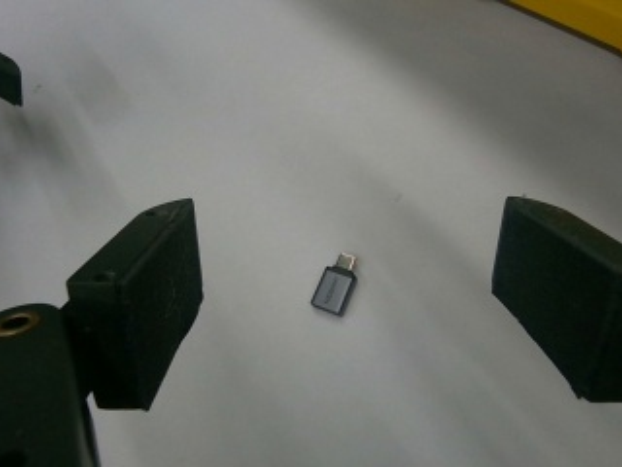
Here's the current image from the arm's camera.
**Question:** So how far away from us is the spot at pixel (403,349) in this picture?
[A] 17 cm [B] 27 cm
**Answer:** A

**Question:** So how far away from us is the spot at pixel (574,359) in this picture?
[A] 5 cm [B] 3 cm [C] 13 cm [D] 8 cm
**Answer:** D

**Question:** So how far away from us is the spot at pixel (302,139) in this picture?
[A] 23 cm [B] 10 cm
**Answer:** A

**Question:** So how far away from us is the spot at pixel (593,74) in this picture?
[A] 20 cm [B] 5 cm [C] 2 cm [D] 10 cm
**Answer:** A

